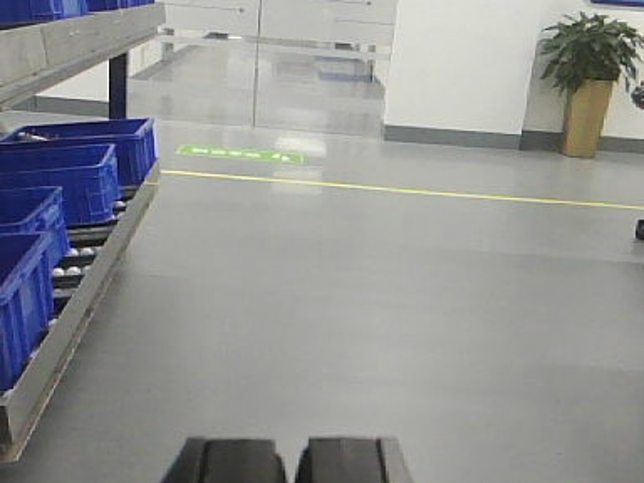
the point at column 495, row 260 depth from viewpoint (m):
3.409
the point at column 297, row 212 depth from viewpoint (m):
3.888
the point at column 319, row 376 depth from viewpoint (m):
2.283
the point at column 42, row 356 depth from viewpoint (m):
1.431
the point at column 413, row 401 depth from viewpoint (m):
2.205
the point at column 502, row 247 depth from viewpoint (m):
3.599
